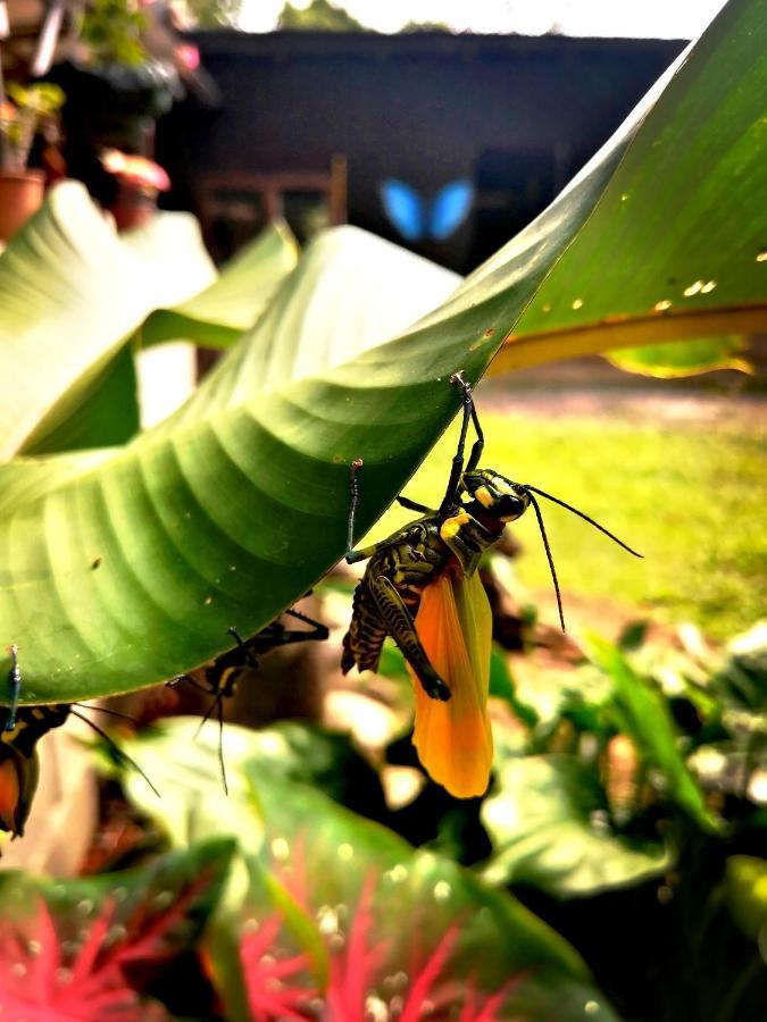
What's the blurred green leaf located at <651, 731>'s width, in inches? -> 1.0 in
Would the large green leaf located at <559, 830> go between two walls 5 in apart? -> Yes
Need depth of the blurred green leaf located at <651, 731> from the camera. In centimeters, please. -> 73.4 cm
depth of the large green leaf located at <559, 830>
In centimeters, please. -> 75.5 cm
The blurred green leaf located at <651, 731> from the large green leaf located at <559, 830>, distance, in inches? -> 3.3 in
